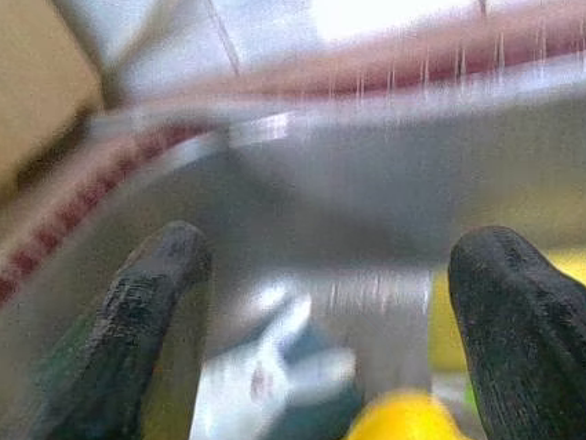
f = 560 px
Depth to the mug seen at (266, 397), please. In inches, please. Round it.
~11 in.

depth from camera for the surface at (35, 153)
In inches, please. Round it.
~16 in.

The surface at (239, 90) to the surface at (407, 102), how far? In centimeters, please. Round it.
~14 cm.

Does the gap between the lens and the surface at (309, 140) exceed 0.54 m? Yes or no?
No.

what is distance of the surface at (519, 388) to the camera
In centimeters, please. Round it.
~7 cm.

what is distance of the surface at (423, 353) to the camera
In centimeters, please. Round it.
~33 cm.

